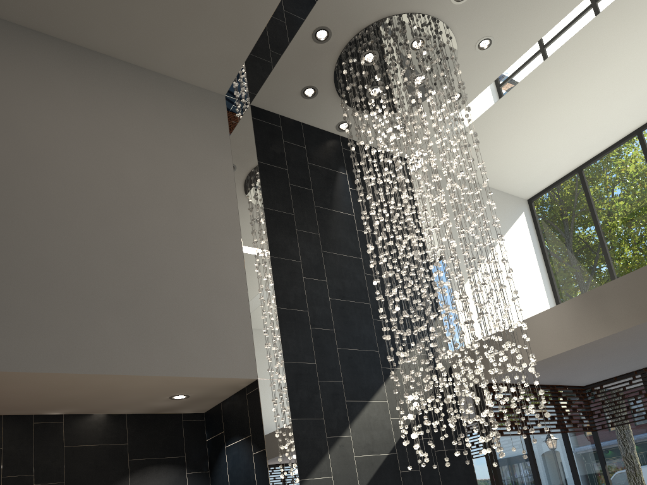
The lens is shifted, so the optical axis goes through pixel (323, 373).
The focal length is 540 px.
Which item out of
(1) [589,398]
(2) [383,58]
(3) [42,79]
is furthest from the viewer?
(1) [589,398]

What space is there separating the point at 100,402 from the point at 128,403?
0.26m

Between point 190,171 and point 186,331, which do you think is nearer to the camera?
point 186,331

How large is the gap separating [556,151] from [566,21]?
230cm

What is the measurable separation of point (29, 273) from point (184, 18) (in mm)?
2709

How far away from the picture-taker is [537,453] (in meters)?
6.90

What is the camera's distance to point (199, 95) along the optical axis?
18.3 feet

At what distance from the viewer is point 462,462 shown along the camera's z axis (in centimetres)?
611

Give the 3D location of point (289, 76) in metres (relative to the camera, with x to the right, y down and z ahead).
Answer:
(-0.36, -3.08, 5.64)

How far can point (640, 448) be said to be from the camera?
7204 millimetres

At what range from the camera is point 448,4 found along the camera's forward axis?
5.10m

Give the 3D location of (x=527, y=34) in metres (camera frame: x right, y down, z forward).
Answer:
(2.09, -3.47, 5.57)

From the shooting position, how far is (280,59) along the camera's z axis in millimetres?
5428

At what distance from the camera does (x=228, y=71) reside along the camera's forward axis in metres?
5.48

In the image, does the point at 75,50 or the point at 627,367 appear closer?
the point at 75,50

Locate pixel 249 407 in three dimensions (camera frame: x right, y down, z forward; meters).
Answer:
(-0.68, 0.32, 5.07)

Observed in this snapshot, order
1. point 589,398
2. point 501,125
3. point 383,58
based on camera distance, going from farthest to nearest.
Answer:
point 589,398, point 501,125, point 383,58

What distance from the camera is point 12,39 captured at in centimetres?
462

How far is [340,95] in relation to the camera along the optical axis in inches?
226

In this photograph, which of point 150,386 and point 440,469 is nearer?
point 150,386

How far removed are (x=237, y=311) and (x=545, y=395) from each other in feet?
14.9

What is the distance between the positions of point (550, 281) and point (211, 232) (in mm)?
5547

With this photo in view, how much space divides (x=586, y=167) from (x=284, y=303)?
17.9ft
